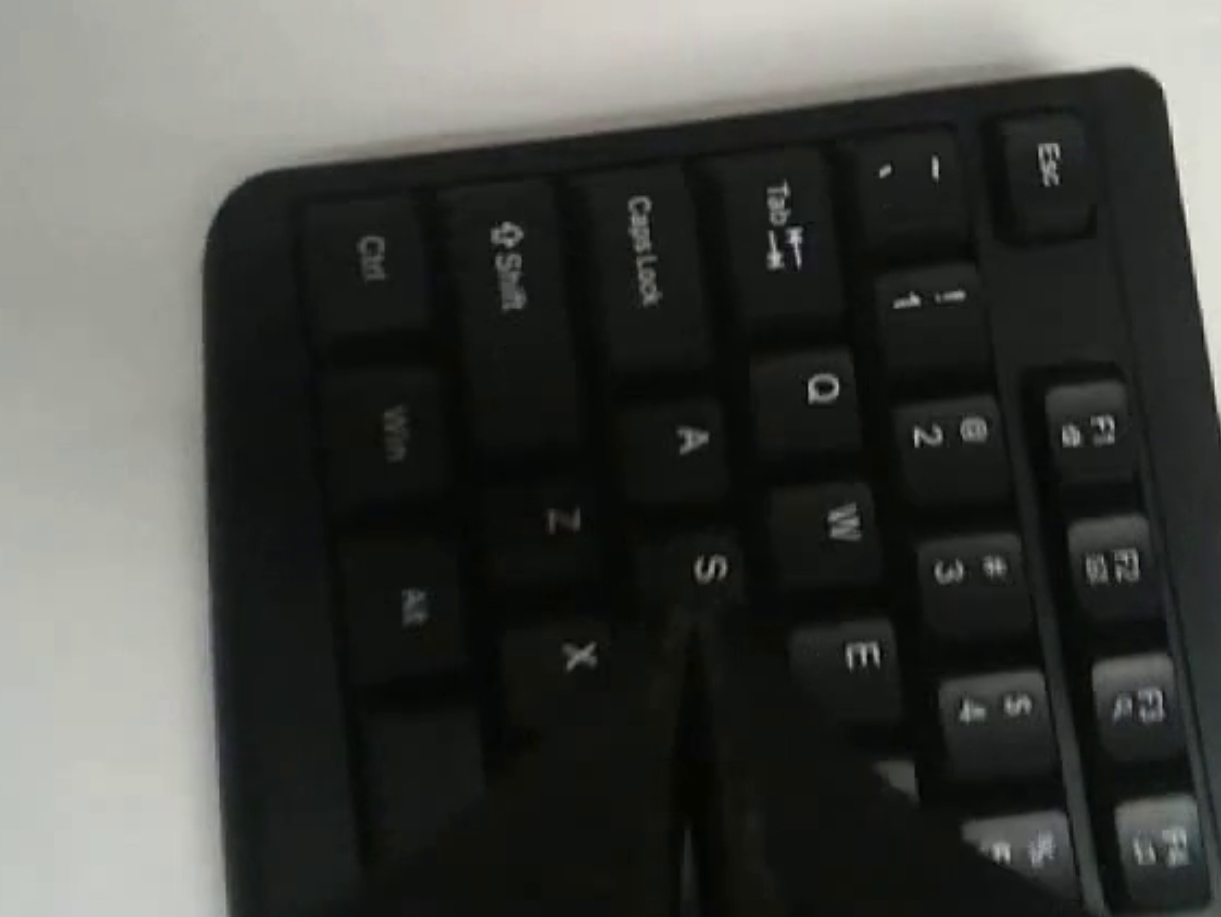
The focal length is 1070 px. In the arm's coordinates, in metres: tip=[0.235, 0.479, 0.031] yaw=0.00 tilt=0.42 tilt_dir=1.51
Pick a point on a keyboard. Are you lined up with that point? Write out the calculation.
Keyboard: at (850, 368)
Spot straight below the gripper: (680, 700)
Gap right in the picture ≈ 0.023 m
Gap up in the picture ≈ 0.045 m
Picture right, in the arm's axes = (cos(yaw), sin(yaw)) = (cos(0.00), sin(0.00)) = (1.000, 0.000)
Picture up, in the arm's axes = (-sin(yaw), cos(yaw)) = (0.000, 1.000)
Move = gap right × picture right + gap up × picture up = 0.023 × (1.000, 0.000) + 0.045 × (0.000, 1.000) = (0.023, 0.045) m
Goal = tip + move = (0.235, 0.479) + (0.023, 0.045) = (0.258, 0.524) m
Length of the move = √(0.023² + 0.045²) = 0.051 m
Lined up (within 0.02 m)? 0.051 ≥ 0.02, so no
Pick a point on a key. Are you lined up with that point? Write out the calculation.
Key: at (518, 363)
Spot straight below the gripper: (680, 700)
Gap right in the picture ≈ -0.023 m
Gap up in the picture ≈ 0.045 m
Picture right, in the arm's axes = (cos(yaw), sin(yaw)) = (cos(0.00), sin(0.00)) = (1.000, 0.000)
Picture up, in the arm's axes = (-sin(yaw), cos(yaw)) = (0.000, 1.000)
Move = gap right × picture right + gap up × picture up = -0.023 × (1.000, 0.000) + 0.045 × (0.000, 1.000) = (-0.023, 0.045) m
Goal = tip + move = (0.235, 0.479) + (-0.023, 0.045) = (0.212, 0.524) m
Length of the move = √((-0.023)² + 0.045²) = 0.051 m
Lined up (within 0.02 m)? 0.051 ≥ 0.02, so no
